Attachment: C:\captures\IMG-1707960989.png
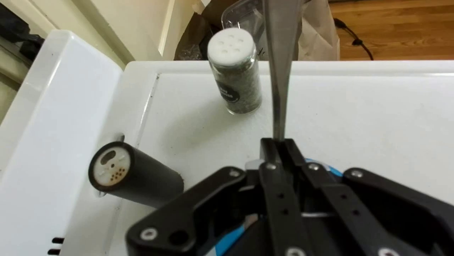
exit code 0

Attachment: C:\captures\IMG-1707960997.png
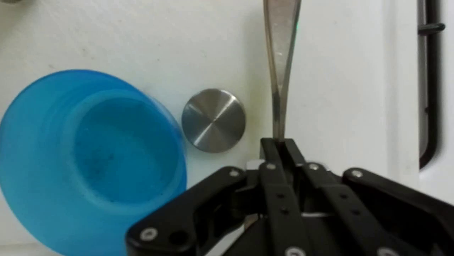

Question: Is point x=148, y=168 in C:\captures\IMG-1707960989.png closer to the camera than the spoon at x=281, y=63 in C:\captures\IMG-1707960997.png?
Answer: no

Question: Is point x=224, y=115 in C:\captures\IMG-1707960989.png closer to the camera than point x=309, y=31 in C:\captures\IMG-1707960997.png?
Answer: no

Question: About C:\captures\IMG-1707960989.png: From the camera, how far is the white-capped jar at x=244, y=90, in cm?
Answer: 24.4 centimetres

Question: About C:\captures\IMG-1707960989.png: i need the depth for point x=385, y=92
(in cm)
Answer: 27.1 centimetres

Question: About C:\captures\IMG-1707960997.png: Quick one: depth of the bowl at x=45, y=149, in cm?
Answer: 17.8 centimetres

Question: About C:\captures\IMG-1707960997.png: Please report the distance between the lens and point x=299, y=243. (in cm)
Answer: 7.2 centimetres

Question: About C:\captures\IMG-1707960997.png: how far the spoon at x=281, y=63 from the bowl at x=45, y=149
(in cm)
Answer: 16.7 centimetres

